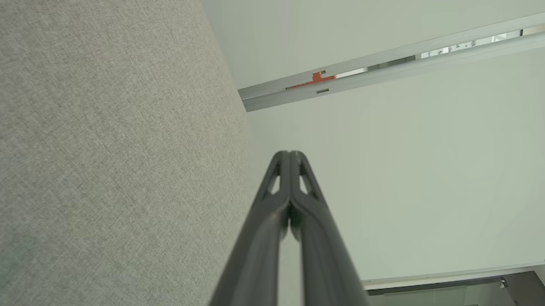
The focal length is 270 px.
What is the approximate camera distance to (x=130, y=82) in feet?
0.700

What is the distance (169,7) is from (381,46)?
1.795ft

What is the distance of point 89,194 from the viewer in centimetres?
16.8

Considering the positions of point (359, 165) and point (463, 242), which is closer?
point (359, 165)

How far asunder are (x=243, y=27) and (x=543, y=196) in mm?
1091

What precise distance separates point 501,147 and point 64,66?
40.32 inches

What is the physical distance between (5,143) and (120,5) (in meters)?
0.146

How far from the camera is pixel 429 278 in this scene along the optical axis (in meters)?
1.139

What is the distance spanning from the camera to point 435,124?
0.762 m

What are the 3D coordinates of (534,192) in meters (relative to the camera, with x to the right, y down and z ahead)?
(0.862, 0.131, 0.833)

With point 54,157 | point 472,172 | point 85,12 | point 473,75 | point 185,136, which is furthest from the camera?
point 472,172

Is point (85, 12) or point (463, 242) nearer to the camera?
point (85, 12)

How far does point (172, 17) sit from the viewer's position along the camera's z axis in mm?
289

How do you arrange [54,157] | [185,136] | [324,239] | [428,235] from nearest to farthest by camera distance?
[324,239], [54,157], [185,136], [428,235]

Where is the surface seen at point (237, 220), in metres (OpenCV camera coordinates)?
(-0.043, 0.082, 0.334)

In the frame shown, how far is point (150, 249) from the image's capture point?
206mm

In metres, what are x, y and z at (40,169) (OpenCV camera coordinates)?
(-0.126, 0.009, 0.145)

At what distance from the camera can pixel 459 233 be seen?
992 mm

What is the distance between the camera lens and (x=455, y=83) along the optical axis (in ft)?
2.267

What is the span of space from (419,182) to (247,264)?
960 mm

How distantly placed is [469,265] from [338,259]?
1374 mm

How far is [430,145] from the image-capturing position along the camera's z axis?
31.61 inches

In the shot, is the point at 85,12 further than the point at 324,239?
Yes
